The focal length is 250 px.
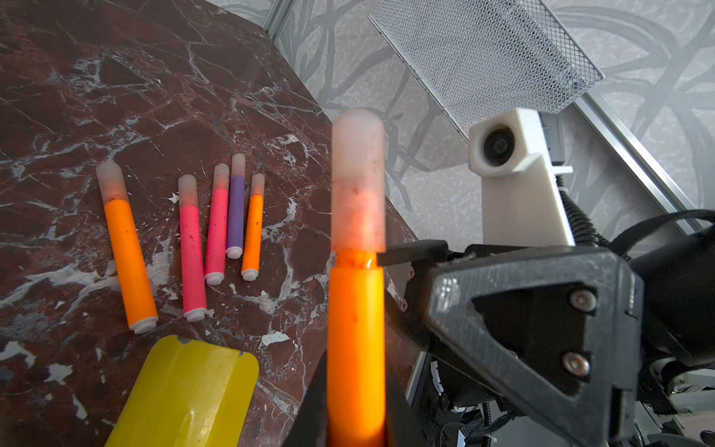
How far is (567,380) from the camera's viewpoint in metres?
0.090

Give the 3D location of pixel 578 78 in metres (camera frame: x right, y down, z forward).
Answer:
(0.380, -0.229, 0.429)

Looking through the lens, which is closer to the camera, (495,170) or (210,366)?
(495,170)

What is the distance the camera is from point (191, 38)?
1.305ft

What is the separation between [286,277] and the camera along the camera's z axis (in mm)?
280

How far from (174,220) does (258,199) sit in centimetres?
8.5

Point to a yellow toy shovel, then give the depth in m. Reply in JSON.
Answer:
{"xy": [185, 395], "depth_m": 0.165}

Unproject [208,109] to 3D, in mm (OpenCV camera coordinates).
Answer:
(-199, -142, 338)

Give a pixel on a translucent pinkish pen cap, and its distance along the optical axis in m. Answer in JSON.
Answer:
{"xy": [358, 181], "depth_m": 0.066}

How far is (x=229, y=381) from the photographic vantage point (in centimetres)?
18.2

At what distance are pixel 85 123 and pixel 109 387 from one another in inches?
8.32

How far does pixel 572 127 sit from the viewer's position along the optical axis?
0.486m

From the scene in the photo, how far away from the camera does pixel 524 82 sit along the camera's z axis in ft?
1.541

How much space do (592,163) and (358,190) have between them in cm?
63.0

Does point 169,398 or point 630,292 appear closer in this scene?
point 630,292

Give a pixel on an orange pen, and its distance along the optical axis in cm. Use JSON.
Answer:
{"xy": [356, 340], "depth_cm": 6.0}

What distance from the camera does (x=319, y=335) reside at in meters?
0.269

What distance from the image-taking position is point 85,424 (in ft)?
0.461

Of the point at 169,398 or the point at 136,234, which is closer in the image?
the point at 169,398

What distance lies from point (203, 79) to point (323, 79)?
1.185ft
